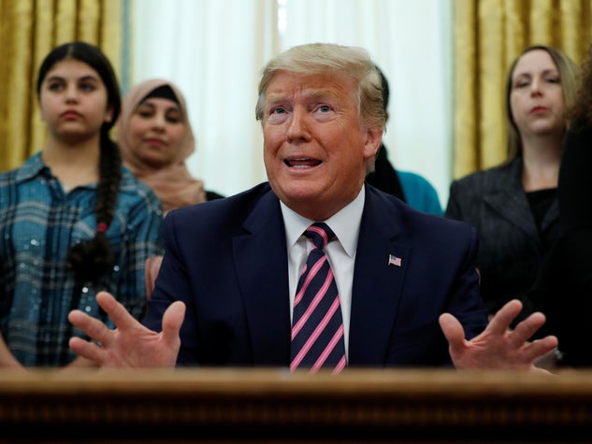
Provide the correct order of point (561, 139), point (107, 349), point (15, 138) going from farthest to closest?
point (15, 138)
point (561, 139)
point (107, 349)

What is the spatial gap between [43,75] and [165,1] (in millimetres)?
1444

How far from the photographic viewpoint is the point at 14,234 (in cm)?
278

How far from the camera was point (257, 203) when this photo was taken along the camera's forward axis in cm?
209

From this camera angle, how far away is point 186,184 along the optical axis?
3.39 metres

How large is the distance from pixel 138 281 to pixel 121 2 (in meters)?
2.02

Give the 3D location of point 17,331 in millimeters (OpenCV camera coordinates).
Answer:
(-837, 329, 2732)

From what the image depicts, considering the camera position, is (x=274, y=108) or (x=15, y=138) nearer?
(x=274, y=108)

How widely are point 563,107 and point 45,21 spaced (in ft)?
8.17

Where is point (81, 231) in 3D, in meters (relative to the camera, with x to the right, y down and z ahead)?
(-0.66, 0.03, 2.80)

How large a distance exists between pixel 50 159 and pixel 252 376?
2447 mm

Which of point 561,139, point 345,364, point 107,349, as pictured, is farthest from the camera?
point 561,139

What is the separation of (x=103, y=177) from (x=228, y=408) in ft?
7.54

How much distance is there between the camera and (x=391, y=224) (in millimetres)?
2019

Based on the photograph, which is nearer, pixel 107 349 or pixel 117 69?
pixel 107 349

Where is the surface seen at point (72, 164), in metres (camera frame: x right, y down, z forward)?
(-0.74, -0.19, 3.03)

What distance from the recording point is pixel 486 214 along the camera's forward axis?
2.98m

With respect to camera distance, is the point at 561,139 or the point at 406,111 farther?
the point at 406,111

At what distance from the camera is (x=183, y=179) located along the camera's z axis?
3420mm

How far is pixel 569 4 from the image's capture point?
4.21 meters

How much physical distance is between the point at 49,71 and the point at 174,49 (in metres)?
1.35

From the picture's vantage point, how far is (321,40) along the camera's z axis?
4.42 m

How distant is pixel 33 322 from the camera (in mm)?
2731
